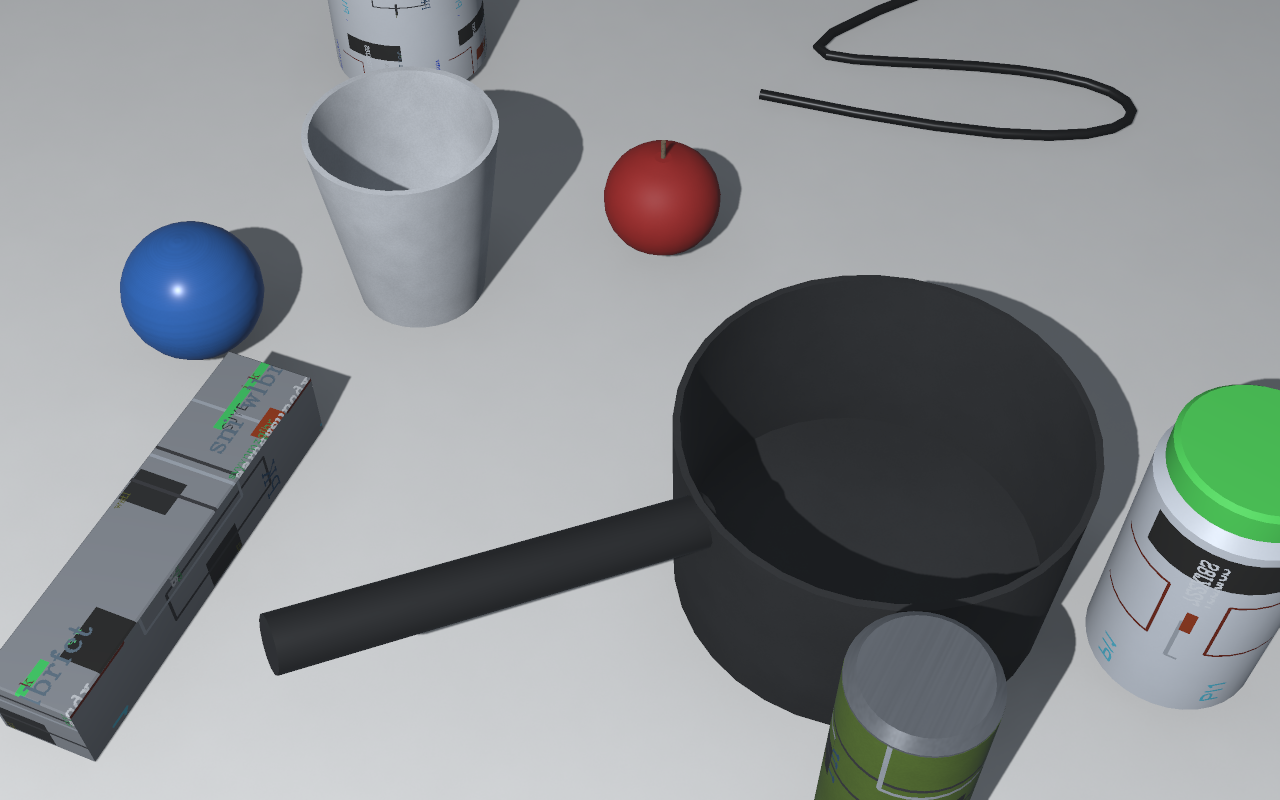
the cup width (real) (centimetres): 8.2
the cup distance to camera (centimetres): 76.7
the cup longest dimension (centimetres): 12.4
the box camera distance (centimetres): 63.4
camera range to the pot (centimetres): 70.4
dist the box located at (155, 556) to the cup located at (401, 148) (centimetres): 24.7
